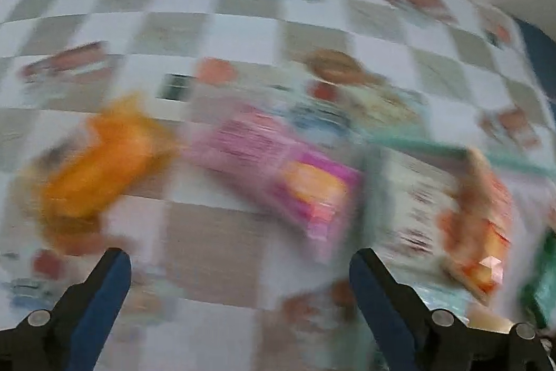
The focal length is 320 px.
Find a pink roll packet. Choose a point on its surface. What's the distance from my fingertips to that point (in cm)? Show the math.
Where the fingertips would meet: pixel (237, 250), depth ≈ 13.1 cm
Pink roll packet: pixel (255, 152), depth ≈ 18.9 cm
Forward = object depth − fingertip depth = 18.9 − 13.1 = 5.8 cm
Right of the fingertips ≈ 1.0 cm
Down from the fingertips ≈ -4.3 cm
Distance = √(forward² + right² + down²) = √(5.8² + 1.0² + (-4.3)²) = 7.3 cm
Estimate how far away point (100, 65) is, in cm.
26.2
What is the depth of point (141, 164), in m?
0.199
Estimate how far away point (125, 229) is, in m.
0.204
